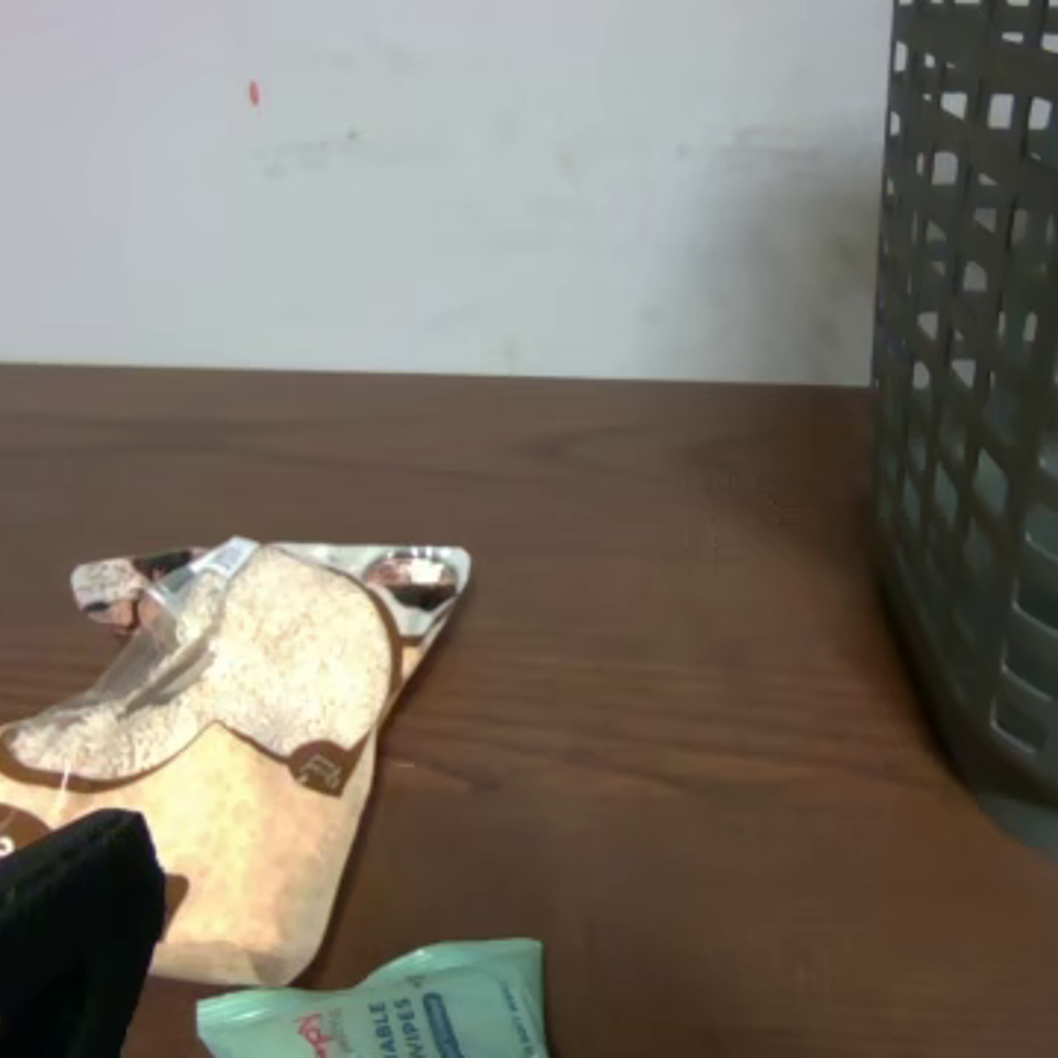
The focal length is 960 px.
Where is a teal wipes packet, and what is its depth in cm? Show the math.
Location: (448, 1003)
Endpoints: (207, 999), (539, 999)
Apparent size = 539 - 207 = 332 px
Real size ≈ 8.1 cm
Depth = focal length * real size / apparent size = 960 * 8.1 / 332 = 23.4 cm
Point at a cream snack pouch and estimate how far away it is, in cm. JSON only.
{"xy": [213, 739], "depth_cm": 30.8}
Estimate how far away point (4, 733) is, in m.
0.293
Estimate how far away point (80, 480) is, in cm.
49.5
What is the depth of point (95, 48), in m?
0.517
